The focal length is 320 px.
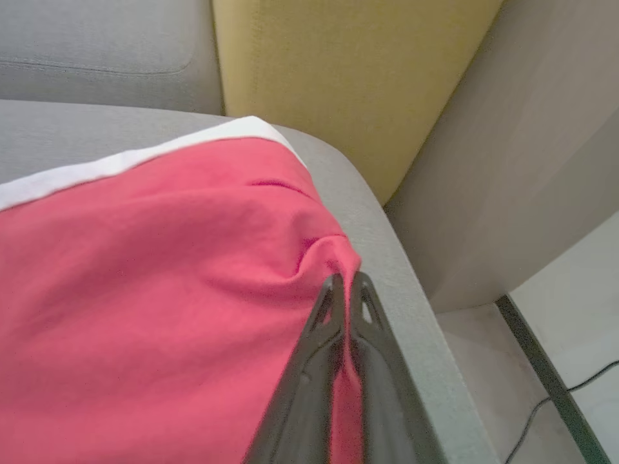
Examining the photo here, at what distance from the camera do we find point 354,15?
344mm

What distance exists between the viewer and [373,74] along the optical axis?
1.295 ft

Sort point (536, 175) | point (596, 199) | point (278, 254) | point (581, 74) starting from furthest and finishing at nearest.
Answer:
point (596, 199) → point (536, 175) → point (581, 74) → point (278, 254)

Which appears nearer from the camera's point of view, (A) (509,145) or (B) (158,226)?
(B) (158,226)

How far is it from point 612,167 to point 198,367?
50.4 cm

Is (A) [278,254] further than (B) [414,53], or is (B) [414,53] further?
(B) [414,53]

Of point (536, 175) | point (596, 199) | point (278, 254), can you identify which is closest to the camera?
point (278, 254)

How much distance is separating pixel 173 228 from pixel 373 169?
40.1cm

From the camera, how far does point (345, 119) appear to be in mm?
434

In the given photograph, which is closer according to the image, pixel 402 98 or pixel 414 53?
pixel 414 53

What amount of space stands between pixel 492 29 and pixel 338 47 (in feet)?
0.757

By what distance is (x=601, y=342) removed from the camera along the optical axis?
1.583ft

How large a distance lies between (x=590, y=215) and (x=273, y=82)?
0.504 metres

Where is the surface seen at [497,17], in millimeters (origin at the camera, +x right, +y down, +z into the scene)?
(249, -286, 410)

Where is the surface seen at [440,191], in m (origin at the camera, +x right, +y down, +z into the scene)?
(0.223, -0.069, 0.527)

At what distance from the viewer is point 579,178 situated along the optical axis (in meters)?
0.367

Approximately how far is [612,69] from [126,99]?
1.758 feet

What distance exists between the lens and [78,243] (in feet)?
0.520

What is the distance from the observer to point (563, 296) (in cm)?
54.9

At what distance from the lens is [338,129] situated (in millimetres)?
443

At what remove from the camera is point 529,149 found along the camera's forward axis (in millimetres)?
381

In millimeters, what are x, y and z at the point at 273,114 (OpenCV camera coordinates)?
(-44, -149, 424)

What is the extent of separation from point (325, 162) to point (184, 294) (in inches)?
9.15
